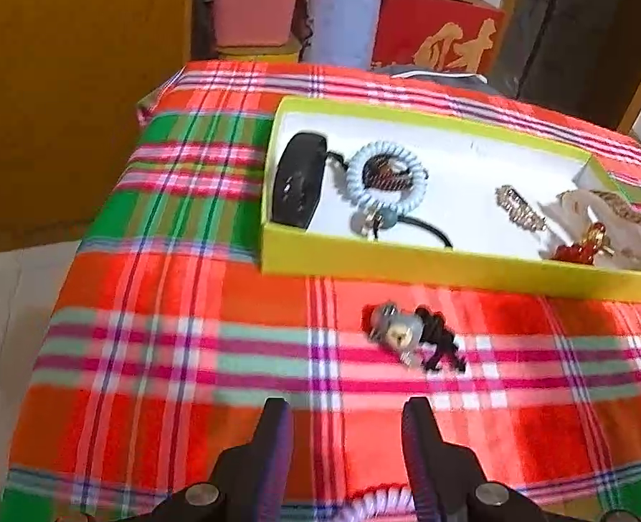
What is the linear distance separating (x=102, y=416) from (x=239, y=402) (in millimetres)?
63

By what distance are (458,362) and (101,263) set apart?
0.647 feet

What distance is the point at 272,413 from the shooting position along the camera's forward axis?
0.11 metres

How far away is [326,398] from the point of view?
0.19 m

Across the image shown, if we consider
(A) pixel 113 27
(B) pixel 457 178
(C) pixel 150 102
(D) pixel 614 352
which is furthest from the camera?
(A) pixel 113 27

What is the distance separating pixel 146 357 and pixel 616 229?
0.30 meters

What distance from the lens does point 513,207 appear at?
0.30 meters

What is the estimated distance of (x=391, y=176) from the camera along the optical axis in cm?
29.2

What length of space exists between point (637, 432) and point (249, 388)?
21.3cm

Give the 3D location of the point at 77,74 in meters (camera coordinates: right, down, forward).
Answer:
(-0.412, -0.318, 0.614)

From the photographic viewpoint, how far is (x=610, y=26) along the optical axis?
1.52 meters

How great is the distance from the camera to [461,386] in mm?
200

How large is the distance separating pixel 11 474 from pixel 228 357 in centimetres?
11.8

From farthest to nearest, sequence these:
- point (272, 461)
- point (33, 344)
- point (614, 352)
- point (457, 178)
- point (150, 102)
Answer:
point (33, 344) → point (150, 102) → point (457, 178) → point (614, 352) → point (272, 461)

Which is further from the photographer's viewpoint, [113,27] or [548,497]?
[113,27]

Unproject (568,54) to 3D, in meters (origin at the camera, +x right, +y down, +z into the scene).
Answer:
(1.116, -0.977, 1.639)

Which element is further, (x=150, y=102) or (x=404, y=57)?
(x=404, y=57)

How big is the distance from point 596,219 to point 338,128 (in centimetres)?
20.4

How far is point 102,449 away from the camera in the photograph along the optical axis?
157mm

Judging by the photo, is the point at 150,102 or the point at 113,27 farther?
the point at 113,27

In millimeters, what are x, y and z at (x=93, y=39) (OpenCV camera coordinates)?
(-370, -362, 580)

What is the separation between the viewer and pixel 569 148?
33.7 cm

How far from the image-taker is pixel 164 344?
196 mm
